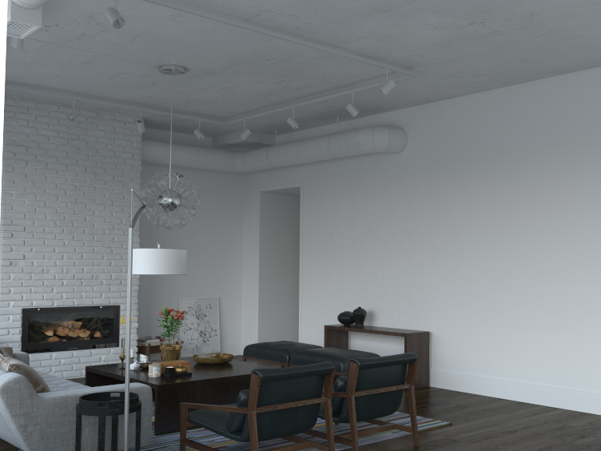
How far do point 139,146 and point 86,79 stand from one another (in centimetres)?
186

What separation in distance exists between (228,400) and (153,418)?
0.72 meters

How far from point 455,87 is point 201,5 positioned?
318cm

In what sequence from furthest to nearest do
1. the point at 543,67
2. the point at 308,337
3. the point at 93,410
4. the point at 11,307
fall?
1. the point at 308,337
2. the point at 11,307
3. the point at 543,67
4. the point at 93,410

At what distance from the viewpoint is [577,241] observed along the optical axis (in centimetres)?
658

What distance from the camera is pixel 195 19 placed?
5510 mm

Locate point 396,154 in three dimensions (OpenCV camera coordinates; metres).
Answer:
(1.15, -0.85, 8.46)

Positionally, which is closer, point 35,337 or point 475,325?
point 475,325

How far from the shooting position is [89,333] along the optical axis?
867 cm

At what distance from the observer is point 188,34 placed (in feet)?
19.3

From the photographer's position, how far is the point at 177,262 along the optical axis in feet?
18.3

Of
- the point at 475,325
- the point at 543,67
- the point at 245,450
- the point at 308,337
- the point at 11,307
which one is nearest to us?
the point at 245,450

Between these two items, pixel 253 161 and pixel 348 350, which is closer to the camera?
pixel 348 350

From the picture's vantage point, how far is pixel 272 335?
10.6m

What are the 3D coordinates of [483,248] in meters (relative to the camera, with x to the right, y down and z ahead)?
(1.94, 0.24, 7.42)

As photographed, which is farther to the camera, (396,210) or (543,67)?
(396,210)

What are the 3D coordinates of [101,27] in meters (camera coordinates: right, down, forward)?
(-1.58, -1.58, 5.76)

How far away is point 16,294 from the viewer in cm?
815

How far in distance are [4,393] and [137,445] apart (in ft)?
2.70

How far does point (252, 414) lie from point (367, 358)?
100cm

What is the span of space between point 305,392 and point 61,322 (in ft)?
15.4

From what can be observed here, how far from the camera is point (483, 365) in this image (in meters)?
7.35

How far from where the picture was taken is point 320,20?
5.45m
